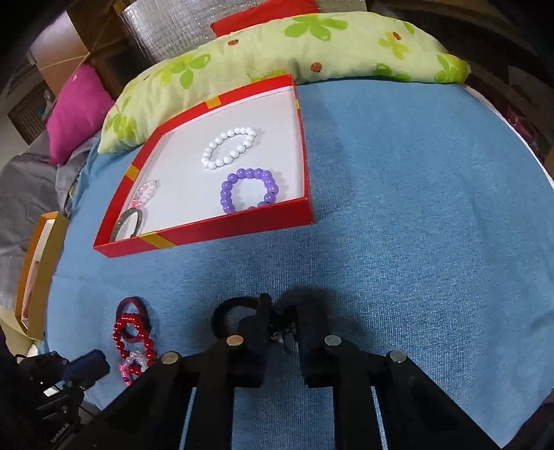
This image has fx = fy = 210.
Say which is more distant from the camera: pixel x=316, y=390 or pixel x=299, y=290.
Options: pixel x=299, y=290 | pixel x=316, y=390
pixel x=299, y=290

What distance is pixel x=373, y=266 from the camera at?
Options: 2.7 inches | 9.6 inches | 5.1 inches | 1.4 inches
5.1 inches

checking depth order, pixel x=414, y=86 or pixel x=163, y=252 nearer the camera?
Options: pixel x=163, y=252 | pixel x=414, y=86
pixel x=163, y=252

